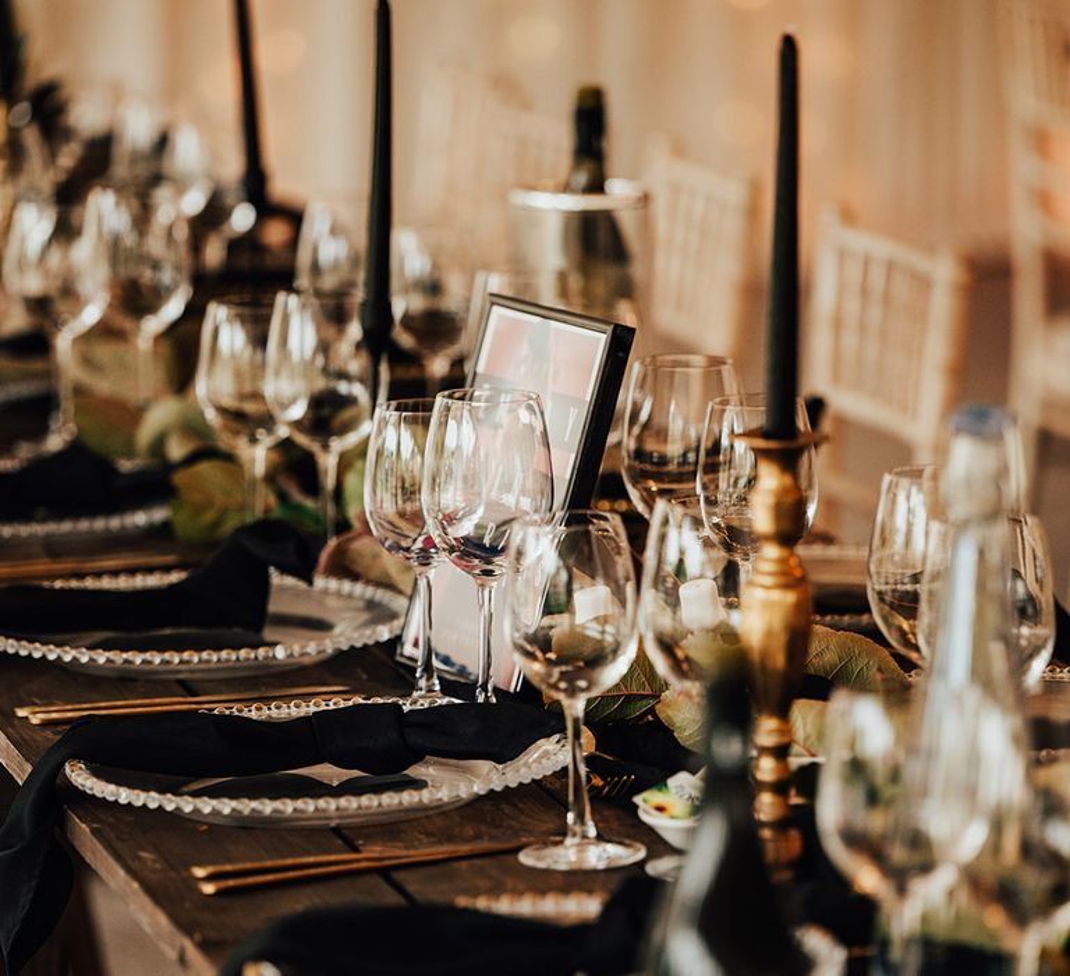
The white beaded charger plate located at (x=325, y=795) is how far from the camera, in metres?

1.768

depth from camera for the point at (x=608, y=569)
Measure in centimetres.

167.3

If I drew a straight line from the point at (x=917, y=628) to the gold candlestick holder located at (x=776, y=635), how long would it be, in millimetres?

181

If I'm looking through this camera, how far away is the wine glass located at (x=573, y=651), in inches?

65.8

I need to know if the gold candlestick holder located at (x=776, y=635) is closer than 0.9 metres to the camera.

No

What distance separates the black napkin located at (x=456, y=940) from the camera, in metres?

1.528

